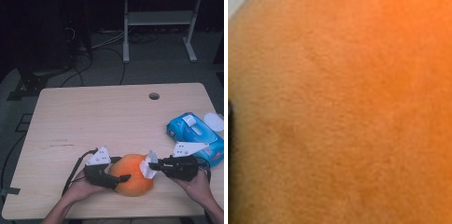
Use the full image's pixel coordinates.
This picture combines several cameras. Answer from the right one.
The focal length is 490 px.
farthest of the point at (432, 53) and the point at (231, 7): The point at (231, 7).
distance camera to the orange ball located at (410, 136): 8.2 cm.
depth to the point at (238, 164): 8.7 cm.
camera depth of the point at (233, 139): 8.8 cm.
